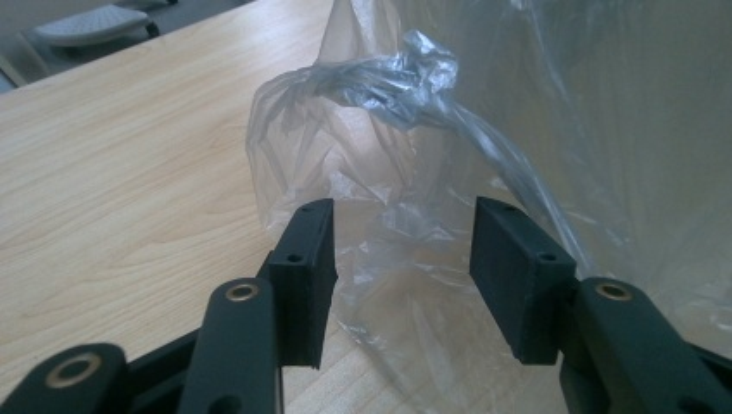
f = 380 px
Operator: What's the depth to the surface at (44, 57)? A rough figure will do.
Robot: Its depth is about 153 centimeters.
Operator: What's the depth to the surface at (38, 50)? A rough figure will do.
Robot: Its depth is about 153 centimeters.
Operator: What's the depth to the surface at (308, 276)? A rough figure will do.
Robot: Its depth is about 7 centimeters.
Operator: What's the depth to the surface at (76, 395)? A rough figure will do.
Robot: Its depth is about 5 centimeters.
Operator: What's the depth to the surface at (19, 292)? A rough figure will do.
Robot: Its depth is about 18 centimeters.
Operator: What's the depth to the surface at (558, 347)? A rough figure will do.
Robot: Its depth is about 7 centimeters.
